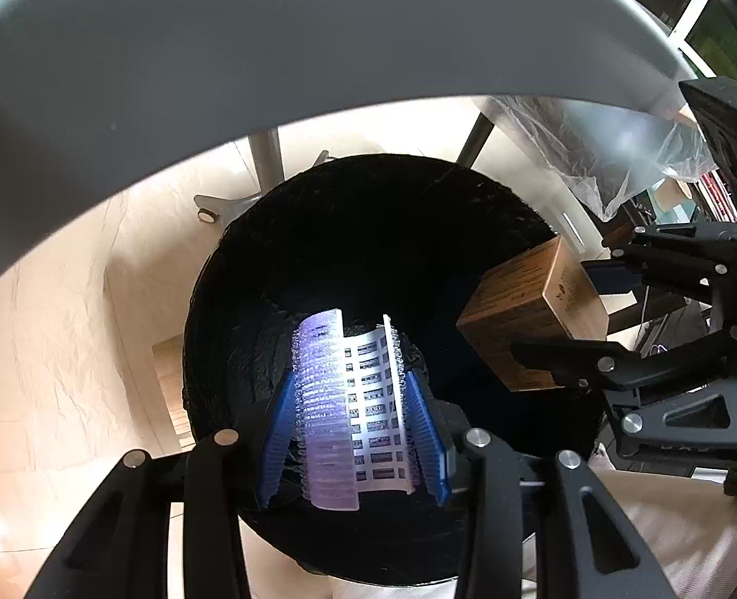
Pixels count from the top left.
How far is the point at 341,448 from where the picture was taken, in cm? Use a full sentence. Measured from the camera, the point at 341,448 is 10.2 cm away.
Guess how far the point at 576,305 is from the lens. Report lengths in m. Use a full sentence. The camera is separated from the point at 576,305 by 0.117 m.
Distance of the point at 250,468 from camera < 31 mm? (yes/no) No
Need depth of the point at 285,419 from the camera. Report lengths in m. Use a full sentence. From the lens, the point at 285,419 is about 0.093 m away.
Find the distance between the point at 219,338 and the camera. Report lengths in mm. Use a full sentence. The depth of the point at 219,338 is 135 mm.
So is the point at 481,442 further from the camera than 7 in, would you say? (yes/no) No
